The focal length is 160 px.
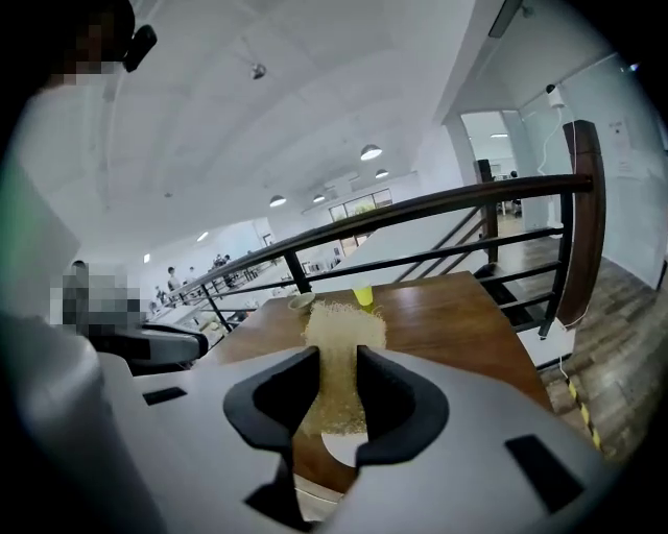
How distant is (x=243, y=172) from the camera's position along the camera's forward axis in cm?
366.1

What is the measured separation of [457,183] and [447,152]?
653 millimetres

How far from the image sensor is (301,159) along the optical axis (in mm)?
4144

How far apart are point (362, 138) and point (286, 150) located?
89.45 inches

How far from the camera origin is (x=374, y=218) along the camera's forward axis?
2.102 ft

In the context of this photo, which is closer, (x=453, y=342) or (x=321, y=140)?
(x=453, y=342)

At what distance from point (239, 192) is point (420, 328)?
5569mm

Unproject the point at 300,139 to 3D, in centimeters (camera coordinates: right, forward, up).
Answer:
(-95.4, 339.6, 346.6)

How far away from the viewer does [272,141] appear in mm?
3118

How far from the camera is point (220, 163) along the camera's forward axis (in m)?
2.936

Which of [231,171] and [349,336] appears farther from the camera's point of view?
[231,171]

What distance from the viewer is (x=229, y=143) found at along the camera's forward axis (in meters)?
2.551

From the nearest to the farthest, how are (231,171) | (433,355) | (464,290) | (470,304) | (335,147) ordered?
(433,355) → (470,304) → (464,290) → (231,171) → (335,147)

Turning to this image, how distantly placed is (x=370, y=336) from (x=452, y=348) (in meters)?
0.306

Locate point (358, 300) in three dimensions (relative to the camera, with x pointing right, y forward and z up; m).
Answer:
(0.087, 0.604, -0.119)

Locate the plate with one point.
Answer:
[341, 450]

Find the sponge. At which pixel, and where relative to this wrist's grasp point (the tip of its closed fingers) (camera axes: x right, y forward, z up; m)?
(341,348), offset (0.011, -0.003, -0.002)

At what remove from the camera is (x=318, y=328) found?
11.2 centimetres

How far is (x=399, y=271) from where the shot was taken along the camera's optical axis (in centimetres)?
223.9
